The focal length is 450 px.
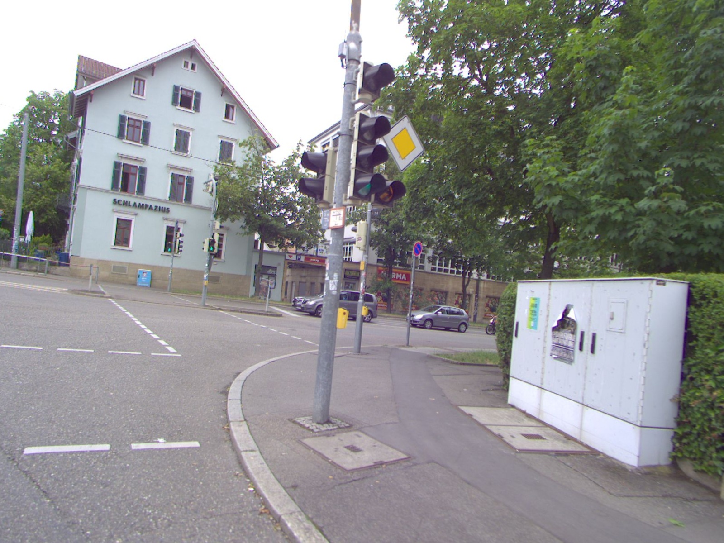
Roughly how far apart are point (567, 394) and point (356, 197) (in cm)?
325

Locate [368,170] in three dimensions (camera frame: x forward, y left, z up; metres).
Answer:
(4.48, -0.06, 0.96)

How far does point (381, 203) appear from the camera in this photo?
4595 millimetres

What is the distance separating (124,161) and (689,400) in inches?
1268

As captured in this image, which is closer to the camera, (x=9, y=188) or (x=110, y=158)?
(x=110, y=158)

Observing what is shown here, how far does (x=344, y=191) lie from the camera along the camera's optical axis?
4.58 metres

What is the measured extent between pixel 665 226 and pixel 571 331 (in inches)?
55.7

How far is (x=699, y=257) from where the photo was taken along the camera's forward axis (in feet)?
17.9

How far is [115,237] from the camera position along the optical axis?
28811 mm

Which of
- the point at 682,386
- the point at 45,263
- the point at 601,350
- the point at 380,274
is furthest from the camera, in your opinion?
the point at 380,274

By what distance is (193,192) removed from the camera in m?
31.3

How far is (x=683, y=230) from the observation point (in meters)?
5.32

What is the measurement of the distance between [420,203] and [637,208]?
1036cm

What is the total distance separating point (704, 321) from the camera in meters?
4.14

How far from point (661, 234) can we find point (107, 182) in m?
31.2

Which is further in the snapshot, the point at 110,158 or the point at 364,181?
the point at 110,158

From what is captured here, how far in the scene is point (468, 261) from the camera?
38.2m

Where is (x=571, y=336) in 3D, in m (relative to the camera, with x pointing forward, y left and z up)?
(5.21, -2.39, -0.73)

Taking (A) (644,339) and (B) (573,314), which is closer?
(A) (644,339)

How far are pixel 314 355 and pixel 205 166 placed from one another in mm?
26136

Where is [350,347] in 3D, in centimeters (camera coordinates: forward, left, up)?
(1165, 32, -191)

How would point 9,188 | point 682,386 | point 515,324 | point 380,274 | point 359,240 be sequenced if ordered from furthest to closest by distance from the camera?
1. point 9,188
2. point 380,274
3. point 359,240
4. point 515,324
5. point 682,386

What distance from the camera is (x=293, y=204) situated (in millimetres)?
28056
